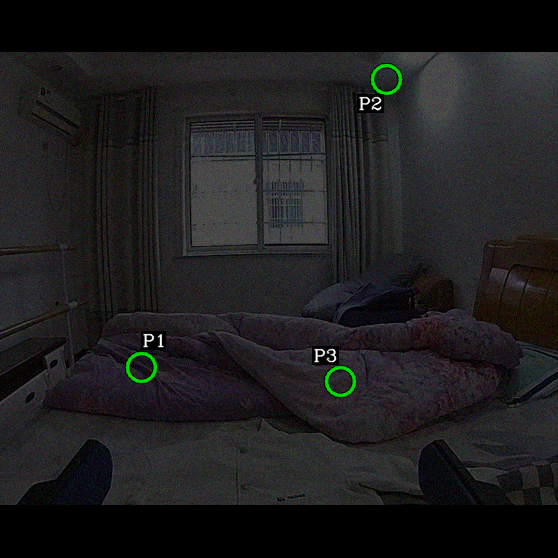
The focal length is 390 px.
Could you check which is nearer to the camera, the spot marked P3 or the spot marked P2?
the spot marked P3
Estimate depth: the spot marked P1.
approximately 131 cm
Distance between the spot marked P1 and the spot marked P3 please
approximately 70 cm
